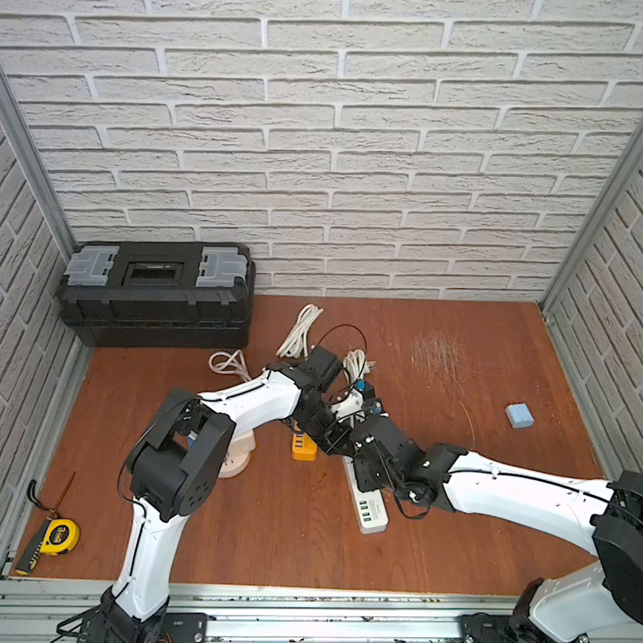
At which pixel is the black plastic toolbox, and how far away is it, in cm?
(110, 294), 100.5 cm
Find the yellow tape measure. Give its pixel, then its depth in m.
(55, 536), 0.835 m
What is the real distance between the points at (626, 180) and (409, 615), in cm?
93.3
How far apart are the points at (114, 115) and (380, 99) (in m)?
0.501
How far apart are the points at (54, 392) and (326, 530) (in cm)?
69.3
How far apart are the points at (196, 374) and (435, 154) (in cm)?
69.1
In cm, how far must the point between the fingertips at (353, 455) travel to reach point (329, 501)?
9.7
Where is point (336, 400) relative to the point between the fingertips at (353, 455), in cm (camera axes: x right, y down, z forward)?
-3.8, -11.5, -6.8
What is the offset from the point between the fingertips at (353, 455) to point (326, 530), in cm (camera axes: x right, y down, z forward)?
-5.6, 12.4, -5.4
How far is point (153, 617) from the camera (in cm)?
65.1
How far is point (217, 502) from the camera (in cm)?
90.3
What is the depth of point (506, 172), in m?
0.996
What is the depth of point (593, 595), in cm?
52.7
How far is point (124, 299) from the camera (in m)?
1.008
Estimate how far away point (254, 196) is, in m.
1.043
